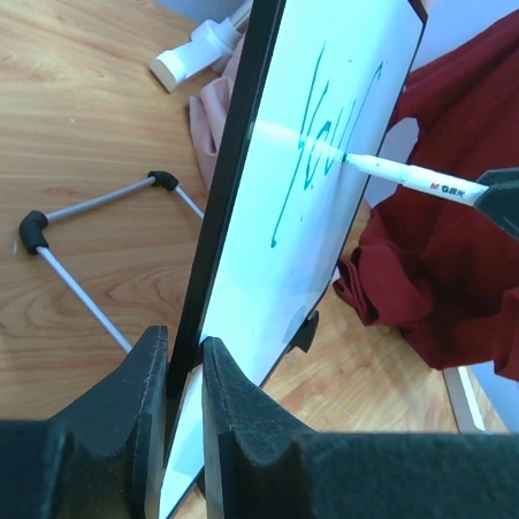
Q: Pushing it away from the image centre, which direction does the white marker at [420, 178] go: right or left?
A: Right
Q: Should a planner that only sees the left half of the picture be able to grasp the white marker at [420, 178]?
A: No
